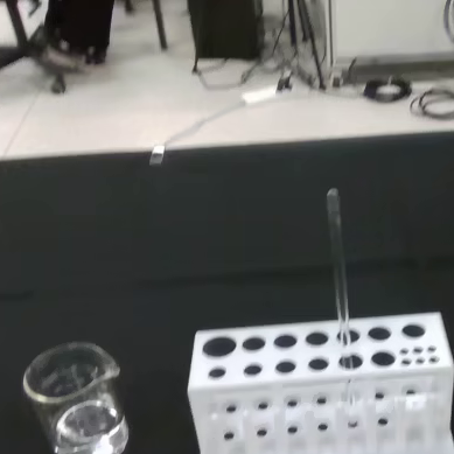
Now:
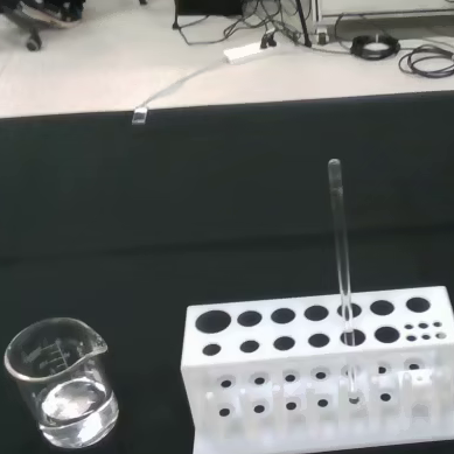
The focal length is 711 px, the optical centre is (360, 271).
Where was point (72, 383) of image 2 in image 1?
[86, 406]
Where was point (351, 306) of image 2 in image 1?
[349, 332]
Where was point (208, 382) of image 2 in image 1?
[214, 406]
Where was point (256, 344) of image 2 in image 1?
[258, 368]
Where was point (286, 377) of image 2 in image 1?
[288, 402]
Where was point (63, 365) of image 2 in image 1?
[78, 389]
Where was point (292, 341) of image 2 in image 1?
[293, 365]
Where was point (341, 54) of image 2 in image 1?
[354, 97]
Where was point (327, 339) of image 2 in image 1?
[326, 363]
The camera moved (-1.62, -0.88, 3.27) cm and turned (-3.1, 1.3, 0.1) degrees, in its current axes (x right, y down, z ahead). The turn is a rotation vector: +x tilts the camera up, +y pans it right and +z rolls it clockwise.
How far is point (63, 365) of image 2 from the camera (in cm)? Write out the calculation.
In image 1: (78, 389)
Lens distortion: small
Without the rotation = (78, 389) rotated by (3.1, -1.3, -0.1) degrees = (62, 351)
Disparity in y = 351 - 365 = -14 px
Pixels from centre = 351 - 271 = 80 px
Depth = (focal length * move down - pixels from centre * move ahead) / disparity = (711 * (-0.88) - 80 * 3.27) / (-14) = (-625.68 - 261.6) / (-14) = -887.28 / (-14) = 63.4 cm
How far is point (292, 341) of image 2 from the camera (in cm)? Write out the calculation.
In image 1: (293, 365)
Lens distortion: small
Without the rotation = (293, 365) rotated by (3.1, -1.3, -0.1) degrees = (277, 326)
Disparity in x = 277 - 292 = -15 px
Pixels from centre = 277 - 360 = -83 px
Depth = (focal length * move right - pixels from centre * move ahead) / disparity = (711 * (-1.62) - (-83) * 3.27) / (-15) = (-1151.82 - (-271.41)) / (-15) = -880.41 / (-15) = 58.7 cm
